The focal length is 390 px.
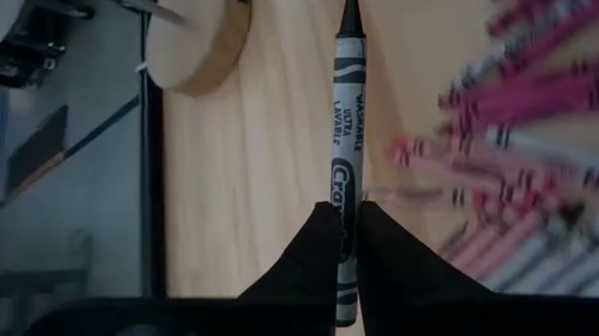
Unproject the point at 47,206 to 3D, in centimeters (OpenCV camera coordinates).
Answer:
(-199.8, 30.3, 311.7)

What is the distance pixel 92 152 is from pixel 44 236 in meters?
0.92

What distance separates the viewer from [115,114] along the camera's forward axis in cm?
254.3

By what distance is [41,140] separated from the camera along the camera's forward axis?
11.405 feet

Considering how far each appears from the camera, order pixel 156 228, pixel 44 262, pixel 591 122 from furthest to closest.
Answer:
pixel 44 262
pixel 156 228
pixel 591 122

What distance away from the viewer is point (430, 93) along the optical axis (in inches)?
9.37

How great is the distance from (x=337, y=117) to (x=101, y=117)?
295.6cm

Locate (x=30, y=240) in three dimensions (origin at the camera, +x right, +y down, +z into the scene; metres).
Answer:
(-2.225, 0.604, 3.264)

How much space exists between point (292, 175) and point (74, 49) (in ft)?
11.98

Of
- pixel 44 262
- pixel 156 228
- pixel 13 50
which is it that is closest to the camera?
pixel 156 228

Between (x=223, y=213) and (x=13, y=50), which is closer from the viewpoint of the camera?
(x=223, y=213)

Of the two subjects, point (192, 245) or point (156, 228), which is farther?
point (156, 228)

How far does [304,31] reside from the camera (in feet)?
1.05

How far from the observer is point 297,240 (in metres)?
0.08

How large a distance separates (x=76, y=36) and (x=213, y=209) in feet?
11.95

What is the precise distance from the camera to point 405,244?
78mm

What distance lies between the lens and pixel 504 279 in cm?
19.4

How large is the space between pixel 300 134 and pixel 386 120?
76 millimetres

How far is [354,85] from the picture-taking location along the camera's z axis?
0.311ft

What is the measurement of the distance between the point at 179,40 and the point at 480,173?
315 mm

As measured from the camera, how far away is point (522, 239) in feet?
0.63

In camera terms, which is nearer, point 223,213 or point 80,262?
point 223,213

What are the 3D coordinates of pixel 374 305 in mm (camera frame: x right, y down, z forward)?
(15, 28, 78)
